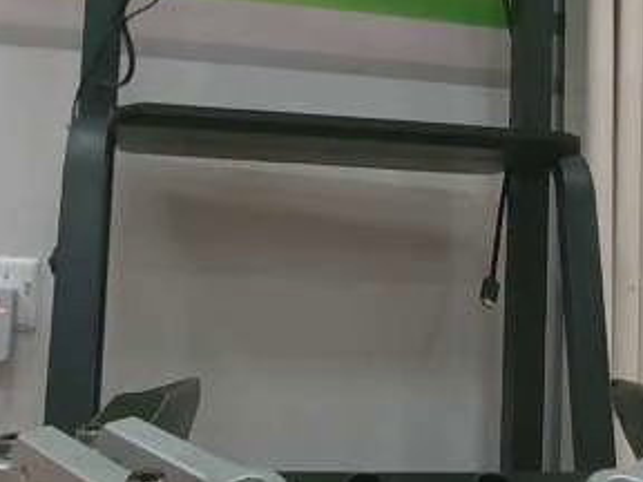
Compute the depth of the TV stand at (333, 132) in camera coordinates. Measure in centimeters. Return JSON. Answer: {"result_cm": 84.6}
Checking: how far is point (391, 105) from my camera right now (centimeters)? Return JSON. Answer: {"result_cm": 116.8}
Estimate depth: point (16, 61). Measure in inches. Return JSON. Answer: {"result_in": 41.8}
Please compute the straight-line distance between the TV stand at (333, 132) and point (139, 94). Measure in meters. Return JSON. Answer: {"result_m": 0.358}
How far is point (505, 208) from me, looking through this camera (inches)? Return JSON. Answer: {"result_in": 43.1}
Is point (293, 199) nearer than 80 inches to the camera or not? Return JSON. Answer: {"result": true}
